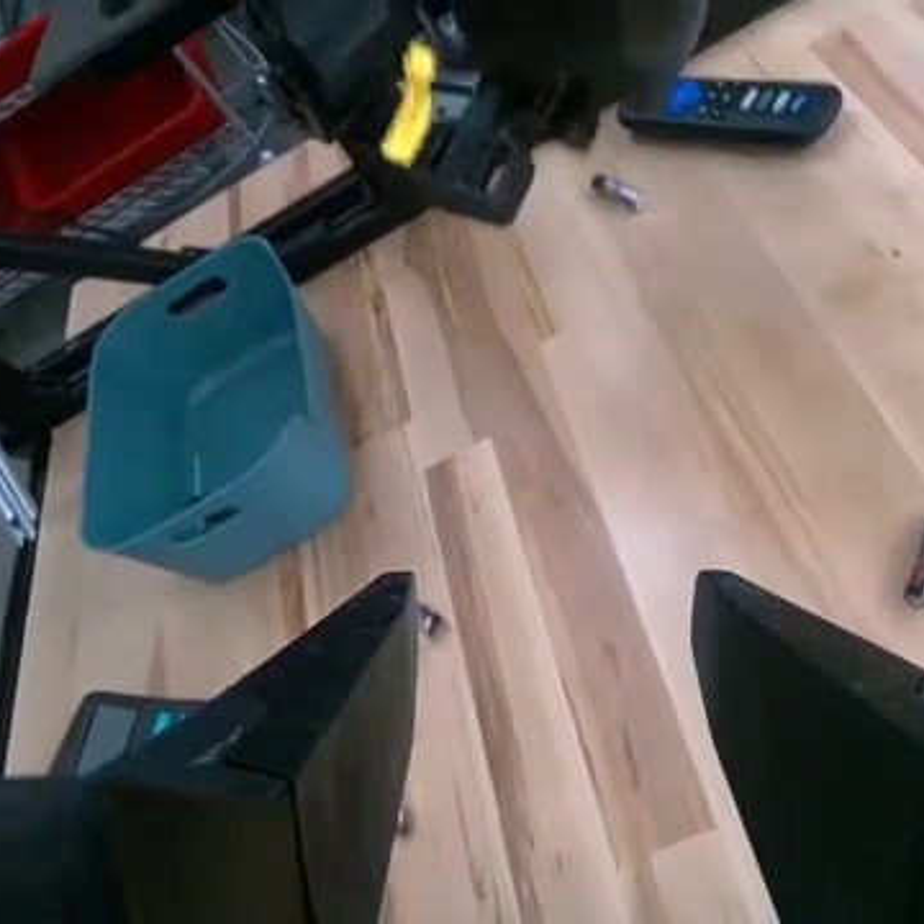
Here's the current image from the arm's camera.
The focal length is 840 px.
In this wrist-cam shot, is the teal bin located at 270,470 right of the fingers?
no
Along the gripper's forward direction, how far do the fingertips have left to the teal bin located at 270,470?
30.8 centimeters
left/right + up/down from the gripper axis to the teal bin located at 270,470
12.3 centimeters left and 9.9 centimeters down
